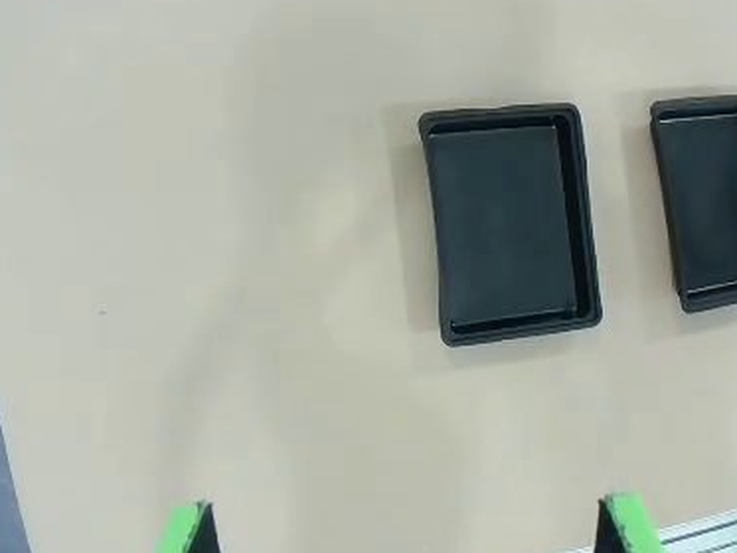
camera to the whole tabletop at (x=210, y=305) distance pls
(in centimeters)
58.2cm
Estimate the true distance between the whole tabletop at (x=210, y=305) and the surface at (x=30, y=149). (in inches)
8.3in
